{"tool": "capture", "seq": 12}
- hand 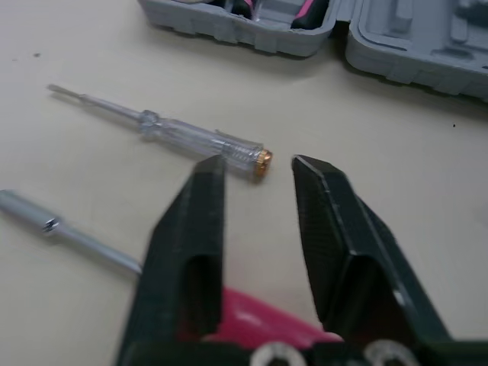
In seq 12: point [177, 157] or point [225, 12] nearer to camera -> point [177, 157]
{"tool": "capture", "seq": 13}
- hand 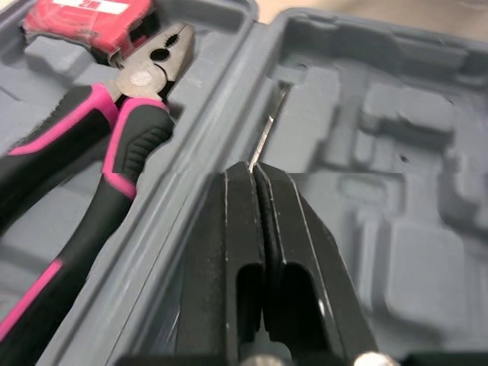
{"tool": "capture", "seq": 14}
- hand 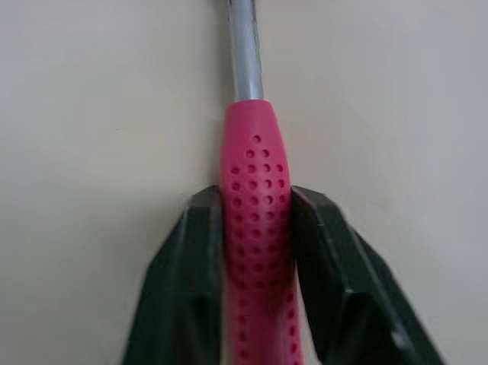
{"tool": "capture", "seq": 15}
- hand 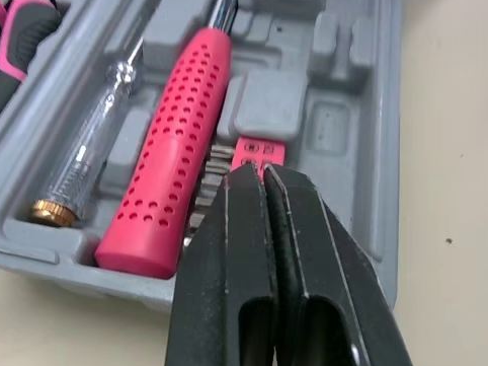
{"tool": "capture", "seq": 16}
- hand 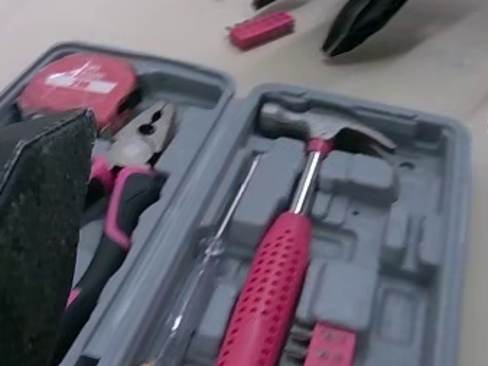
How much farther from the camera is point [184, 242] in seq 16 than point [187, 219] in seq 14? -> 169mm
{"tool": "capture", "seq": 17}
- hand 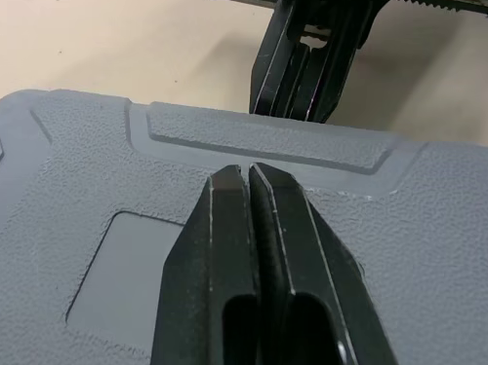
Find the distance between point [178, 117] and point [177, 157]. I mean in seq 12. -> 27mm
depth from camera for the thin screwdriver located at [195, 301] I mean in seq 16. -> 222mm
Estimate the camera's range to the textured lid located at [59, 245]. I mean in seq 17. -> 99mm
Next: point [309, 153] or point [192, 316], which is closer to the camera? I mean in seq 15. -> point [192, 316]
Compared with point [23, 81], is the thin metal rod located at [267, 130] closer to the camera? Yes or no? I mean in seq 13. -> yes
